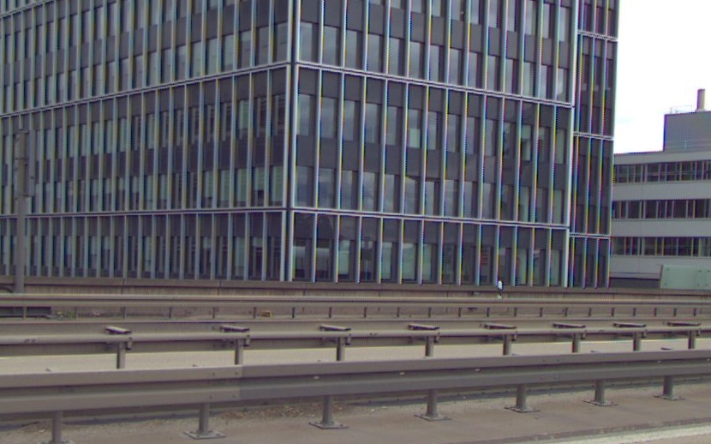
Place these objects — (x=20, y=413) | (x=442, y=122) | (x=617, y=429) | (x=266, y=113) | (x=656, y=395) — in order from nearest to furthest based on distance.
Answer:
(x=20, y=413)
(x=617, y=429)
(x=656, y=395)
(x=266, y=113)
(x=442, y=122)

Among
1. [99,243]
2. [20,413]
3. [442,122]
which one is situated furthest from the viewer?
[99,243]

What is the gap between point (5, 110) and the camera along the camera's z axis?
7041 cm

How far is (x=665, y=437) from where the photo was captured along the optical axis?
28.0 ft

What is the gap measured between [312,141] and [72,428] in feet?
150

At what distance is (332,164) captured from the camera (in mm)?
53260

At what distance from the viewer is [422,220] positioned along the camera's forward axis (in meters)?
57.0

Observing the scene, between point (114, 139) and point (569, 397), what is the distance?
55.9 m

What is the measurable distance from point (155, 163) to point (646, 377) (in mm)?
50315

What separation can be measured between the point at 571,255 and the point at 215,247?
3591 cm

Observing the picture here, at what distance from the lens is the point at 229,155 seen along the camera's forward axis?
5393 cm

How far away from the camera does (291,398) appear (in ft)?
28.4

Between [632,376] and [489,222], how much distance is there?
160ft

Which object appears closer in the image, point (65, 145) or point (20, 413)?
point (20, 413)

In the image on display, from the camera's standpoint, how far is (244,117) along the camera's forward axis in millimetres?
53150

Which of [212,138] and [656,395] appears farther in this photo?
[212,138]

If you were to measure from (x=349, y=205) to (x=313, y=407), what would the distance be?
45.1m

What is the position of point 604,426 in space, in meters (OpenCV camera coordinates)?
(2.59, 2.07, 9.10)

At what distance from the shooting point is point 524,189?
6220cm

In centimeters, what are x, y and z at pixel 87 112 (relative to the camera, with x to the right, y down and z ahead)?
(-2065, -811, 6376)

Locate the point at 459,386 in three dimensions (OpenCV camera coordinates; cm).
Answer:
(121, 187, 1008)

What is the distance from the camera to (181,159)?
56746mm

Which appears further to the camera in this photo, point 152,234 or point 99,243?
point 99,243
